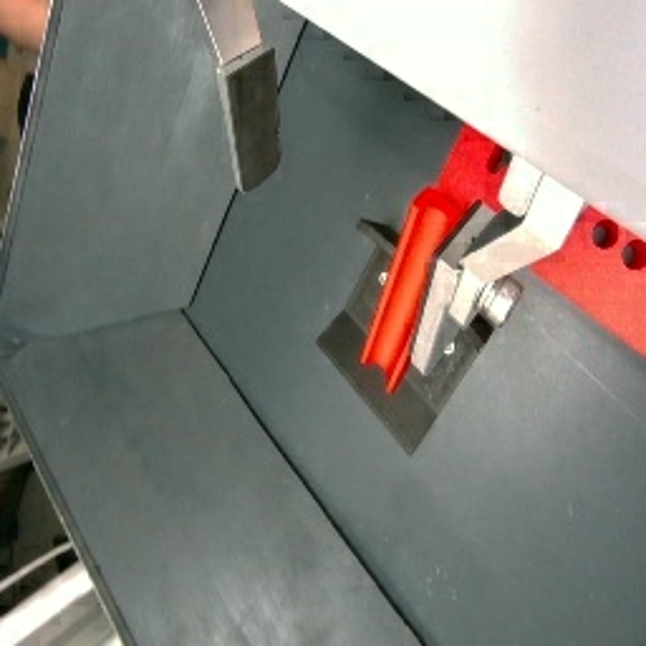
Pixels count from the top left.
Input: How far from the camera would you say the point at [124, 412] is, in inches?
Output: 18.3 inches or so.
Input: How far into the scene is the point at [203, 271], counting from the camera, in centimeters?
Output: The point at [203, 271] sits about 49.9 centimeters away.
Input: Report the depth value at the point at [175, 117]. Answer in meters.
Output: That's 0.417 meters.
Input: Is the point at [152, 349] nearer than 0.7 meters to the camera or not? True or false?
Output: true
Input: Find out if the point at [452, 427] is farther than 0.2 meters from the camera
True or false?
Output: true
